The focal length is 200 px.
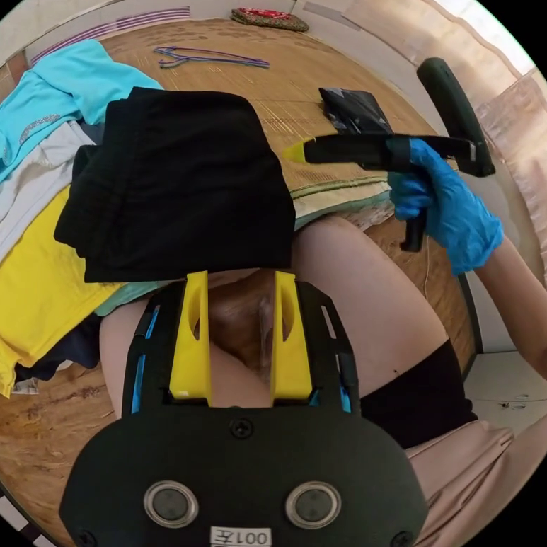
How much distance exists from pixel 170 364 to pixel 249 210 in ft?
0.685

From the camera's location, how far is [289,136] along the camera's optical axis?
35.2cm

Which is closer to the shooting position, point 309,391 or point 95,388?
point 309,391

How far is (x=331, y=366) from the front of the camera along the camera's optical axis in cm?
7.2

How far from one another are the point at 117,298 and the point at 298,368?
242 millimetres

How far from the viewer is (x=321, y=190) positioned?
1.062ft

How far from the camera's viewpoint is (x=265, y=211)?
9.90 inches

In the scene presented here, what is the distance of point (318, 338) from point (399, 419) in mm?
231

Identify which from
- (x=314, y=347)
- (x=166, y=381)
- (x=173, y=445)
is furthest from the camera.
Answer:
(x=314, y=347)

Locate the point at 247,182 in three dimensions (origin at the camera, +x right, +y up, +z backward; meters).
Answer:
(-0.031, 0.115, -0.237)

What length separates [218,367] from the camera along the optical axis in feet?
0.734

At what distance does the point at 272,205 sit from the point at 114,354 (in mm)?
280

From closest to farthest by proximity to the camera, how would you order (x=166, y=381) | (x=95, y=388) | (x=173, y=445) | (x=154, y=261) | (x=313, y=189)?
(x=173, y=445) → (x=166, y=381) → (x=154, y=261) → (x=313, y=189) → (x=95, y=388)

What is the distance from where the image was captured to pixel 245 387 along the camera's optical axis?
0.713 feet

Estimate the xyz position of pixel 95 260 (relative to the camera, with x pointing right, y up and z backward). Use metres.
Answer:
(-0.187, 0.015, -0.156)

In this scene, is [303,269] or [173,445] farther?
[303,269]

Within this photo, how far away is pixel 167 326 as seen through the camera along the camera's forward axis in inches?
3.06

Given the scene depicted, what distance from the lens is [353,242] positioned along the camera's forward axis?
0.301 m

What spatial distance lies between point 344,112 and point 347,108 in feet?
0.050

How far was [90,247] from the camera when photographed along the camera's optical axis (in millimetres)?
152

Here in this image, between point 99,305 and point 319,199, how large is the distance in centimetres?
35.0

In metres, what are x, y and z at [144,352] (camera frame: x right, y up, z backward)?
(-0.052, -0.032, -0.066)

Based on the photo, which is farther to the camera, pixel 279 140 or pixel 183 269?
pixel 279 140
